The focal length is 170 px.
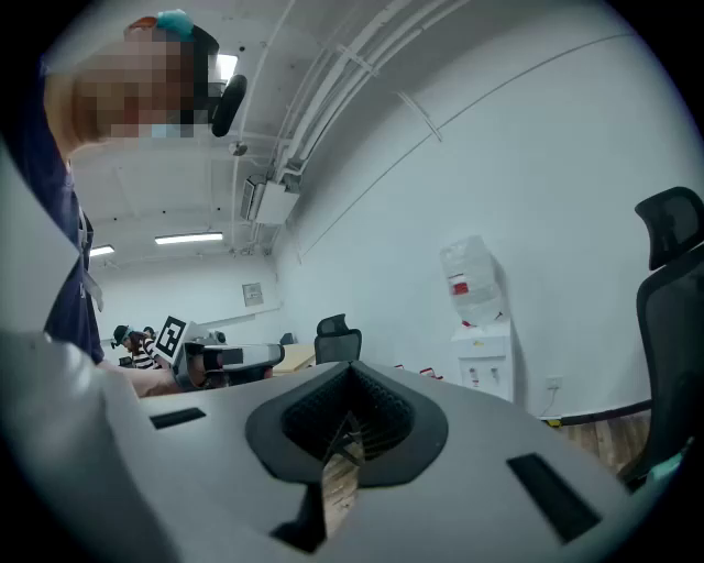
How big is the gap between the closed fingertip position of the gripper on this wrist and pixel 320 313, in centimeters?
231.6

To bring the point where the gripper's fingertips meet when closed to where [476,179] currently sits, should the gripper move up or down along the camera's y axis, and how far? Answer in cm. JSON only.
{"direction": "up", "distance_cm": 62.2}

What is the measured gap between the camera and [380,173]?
47.98 inches

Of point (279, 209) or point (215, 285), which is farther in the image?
point (215, 285)

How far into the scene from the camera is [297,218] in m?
2.48

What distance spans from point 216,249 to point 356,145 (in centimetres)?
349.6

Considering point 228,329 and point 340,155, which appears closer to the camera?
point 340,155

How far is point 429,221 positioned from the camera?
100.4 cm

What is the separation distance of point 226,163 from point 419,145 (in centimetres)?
227.7

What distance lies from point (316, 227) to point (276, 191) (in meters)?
0.68

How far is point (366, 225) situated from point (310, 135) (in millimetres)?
999

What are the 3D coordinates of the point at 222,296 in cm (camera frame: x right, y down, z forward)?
(-284.4, 35.3, 314.0)

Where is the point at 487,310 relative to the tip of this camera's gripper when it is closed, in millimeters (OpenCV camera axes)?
(636, 87, 529)

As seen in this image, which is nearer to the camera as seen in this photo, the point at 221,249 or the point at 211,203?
the point at 211,203

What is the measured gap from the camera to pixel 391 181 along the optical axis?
1.16 metres

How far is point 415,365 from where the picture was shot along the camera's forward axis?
1237 millimetres

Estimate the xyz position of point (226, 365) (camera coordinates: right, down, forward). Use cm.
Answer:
(-14.7, 10.0, 15.6)

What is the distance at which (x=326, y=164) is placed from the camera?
173.5 centimetres

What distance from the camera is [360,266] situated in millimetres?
1571

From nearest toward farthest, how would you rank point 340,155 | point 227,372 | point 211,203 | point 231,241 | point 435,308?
point 227,372, point 435,308, point 340,155, point 211,203, point 231,241

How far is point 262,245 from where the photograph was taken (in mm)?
3504

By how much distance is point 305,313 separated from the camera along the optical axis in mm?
2784

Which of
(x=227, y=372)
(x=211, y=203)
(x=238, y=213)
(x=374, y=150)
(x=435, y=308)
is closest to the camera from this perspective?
(x=227, y=372)

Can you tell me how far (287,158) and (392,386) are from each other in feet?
6.42

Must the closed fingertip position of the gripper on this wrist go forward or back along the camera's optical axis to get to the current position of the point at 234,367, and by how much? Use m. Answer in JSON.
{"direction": "forward", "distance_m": 0.055}

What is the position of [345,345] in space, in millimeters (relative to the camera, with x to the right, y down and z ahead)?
(-42, 502, 1225)

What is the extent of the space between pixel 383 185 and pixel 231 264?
3684 millimetres
